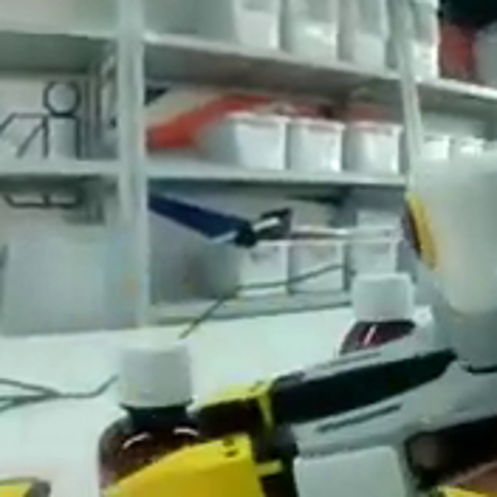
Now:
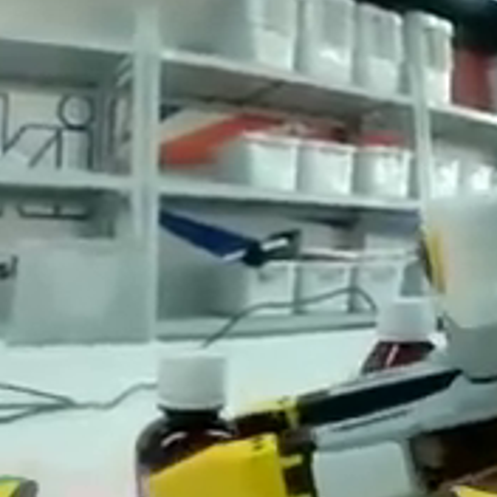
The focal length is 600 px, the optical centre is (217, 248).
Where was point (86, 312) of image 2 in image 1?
[77, 300]
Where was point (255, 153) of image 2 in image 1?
[243, 133]
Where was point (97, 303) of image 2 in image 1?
[87, 290]
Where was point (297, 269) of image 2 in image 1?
[289, 248]
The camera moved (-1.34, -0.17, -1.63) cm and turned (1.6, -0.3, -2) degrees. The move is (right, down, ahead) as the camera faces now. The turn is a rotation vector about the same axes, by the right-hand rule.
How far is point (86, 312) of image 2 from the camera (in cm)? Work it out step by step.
In image 1: (77, 300)
Lens distortion: small
With the camera's turn undone = (77, 300) rotated by (-1.6, 0.3, 2) degrees = (78, 312)
Parallax in x = 78 - 86 = -8 px, too small to triangulate
Depth by eye ~ 131.0 cm
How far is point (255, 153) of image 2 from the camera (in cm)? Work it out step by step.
In image 1: (243, 133)
Lens distortion: small
With the camera's turn undone = (243, 133) rotated by (-1.6, 0.3, 2) degrees = (250, 151)
Parallax in x = 250 - 255 = -5 px, too small to triangulate
Depth by eye ~ 162.1 cm
